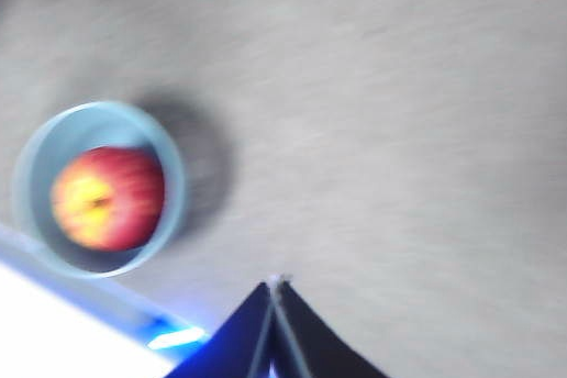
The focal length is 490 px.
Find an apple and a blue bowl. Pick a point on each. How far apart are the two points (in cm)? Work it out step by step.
Apple: at (107, 195), depth ≈ 32.7 cm
Blue bowl: at (89, 125), depth ≈ 36.9 cm
Gap across the image ≈ 5.8 cm
Depth gap = 36.9 − 32.7 = 4.2 cm
Total distance = √(gap across the image² + depth gap²) = √(5.8² + 4.2²) = 7.2 cm
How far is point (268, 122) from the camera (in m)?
0.370
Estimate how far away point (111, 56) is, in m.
0.408
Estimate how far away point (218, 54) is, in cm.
38.4
